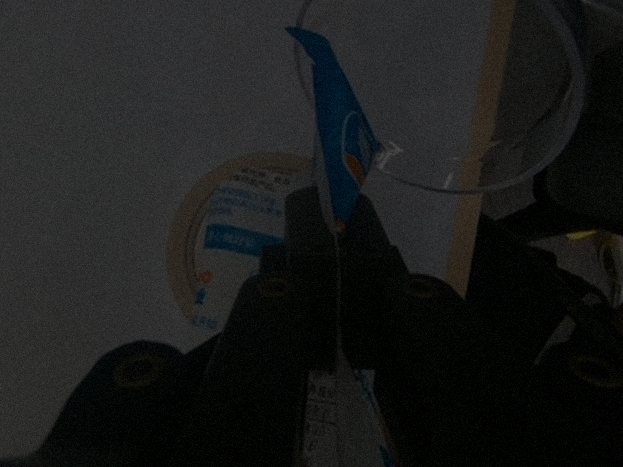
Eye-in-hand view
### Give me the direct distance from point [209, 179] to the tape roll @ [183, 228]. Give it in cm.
Around 2.0 cm.

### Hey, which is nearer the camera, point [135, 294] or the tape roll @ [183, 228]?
The tape roll @ [183, 228].

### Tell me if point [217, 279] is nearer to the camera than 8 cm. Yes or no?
No.

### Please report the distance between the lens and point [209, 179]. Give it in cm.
Around 15.5 cm.

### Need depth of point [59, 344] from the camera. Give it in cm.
Around 21.9 cm.

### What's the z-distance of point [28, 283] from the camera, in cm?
Around 21.9 cm.

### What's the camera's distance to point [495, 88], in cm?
Around 30.8 cm.

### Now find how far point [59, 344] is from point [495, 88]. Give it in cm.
Around 32.6 cm.

